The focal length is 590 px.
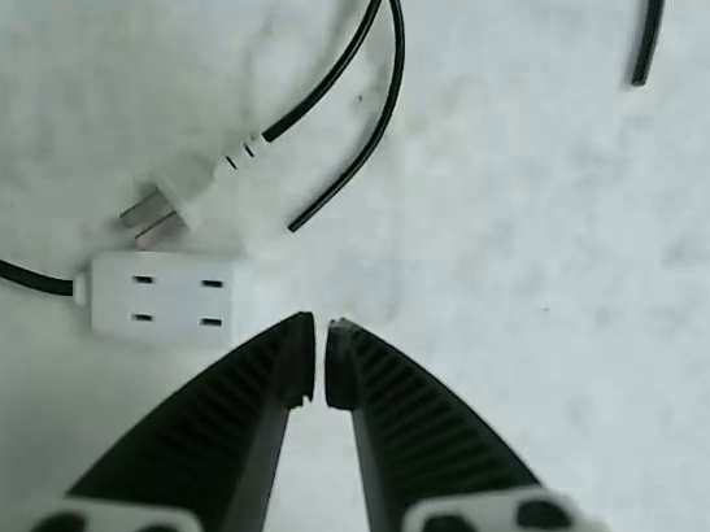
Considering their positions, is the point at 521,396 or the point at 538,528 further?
the point at 521,396

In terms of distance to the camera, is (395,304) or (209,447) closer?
(209,447)

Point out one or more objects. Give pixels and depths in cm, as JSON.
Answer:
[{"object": "white outlet block", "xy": [162, 300], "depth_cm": 19.6}, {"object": "white two-prong plug", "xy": [175, 201], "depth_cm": 19.4}]

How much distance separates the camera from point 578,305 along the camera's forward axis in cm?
19.6

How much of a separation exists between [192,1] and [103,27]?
31 mm

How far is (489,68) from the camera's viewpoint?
189 millimetres

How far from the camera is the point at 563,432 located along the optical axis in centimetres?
20.0

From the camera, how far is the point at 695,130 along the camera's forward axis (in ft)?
0.62

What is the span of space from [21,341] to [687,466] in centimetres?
22.6

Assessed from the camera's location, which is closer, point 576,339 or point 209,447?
point 209,447

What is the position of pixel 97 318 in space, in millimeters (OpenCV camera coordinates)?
(-86, 18, 196)

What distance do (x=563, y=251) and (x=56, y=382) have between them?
0.17m

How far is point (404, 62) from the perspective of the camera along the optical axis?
18.5 cm

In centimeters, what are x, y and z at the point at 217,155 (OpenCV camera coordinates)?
(-4.5, -3.7, 19.2)

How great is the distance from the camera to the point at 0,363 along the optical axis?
19.9 cm

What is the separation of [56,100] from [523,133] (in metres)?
0.15

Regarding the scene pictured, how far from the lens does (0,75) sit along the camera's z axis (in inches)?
7.50

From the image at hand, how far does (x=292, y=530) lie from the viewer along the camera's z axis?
205 mm
